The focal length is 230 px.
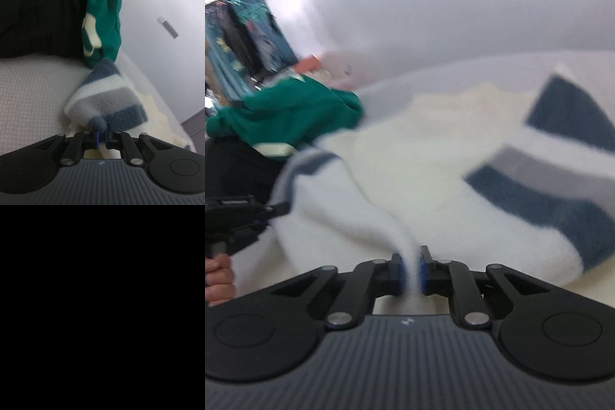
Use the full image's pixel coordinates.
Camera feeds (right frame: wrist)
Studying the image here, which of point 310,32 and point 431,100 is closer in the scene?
point 431,100

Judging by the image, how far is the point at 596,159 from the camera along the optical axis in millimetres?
138

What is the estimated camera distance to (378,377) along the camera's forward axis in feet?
0.128

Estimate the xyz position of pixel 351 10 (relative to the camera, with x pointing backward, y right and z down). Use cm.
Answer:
(-124.4, -42.9, -141.0)

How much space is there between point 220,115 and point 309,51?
178.1 centimetres

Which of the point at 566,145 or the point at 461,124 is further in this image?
the point at 461,124

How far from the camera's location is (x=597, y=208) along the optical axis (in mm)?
119

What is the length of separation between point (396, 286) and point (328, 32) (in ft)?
6.737

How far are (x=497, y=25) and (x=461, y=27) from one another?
23.3cm

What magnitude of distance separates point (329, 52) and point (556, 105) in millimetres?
2012

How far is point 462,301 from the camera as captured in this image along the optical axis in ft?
0.222

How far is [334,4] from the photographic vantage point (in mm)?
1220

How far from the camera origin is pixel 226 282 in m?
0.214

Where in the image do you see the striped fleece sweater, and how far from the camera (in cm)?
[412, 164], 28.1 cm

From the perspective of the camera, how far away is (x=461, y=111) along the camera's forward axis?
32.9cm

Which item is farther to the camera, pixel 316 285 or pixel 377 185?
pixel 377 185

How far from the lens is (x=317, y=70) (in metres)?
1.661

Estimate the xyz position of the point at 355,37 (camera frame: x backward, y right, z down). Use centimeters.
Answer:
(-142.9, -41.7, -126.3)
